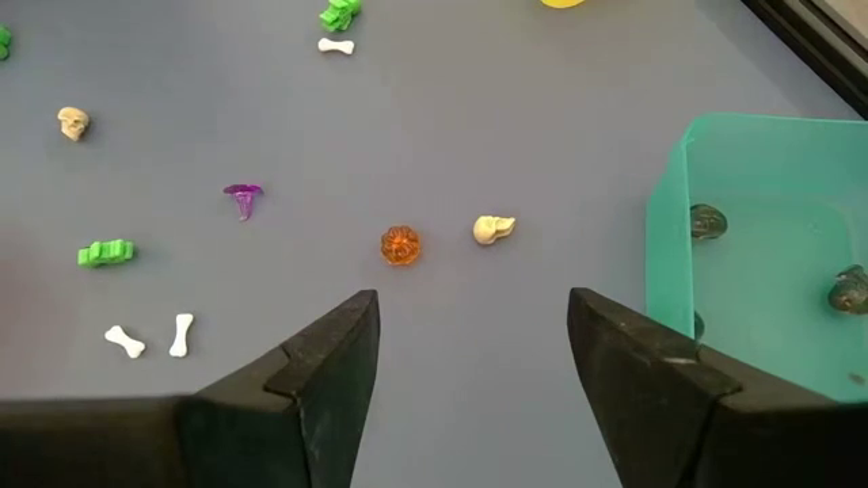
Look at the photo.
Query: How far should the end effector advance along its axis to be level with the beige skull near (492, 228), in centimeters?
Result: 14.4
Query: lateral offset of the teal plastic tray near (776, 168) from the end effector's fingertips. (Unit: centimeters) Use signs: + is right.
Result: 17.2
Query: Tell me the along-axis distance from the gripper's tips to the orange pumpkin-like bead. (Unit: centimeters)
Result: 14.6
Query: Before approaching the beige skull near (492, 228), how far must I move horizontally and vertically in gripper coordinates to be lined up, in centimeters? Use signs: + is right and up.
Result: (2.4, -2.6)
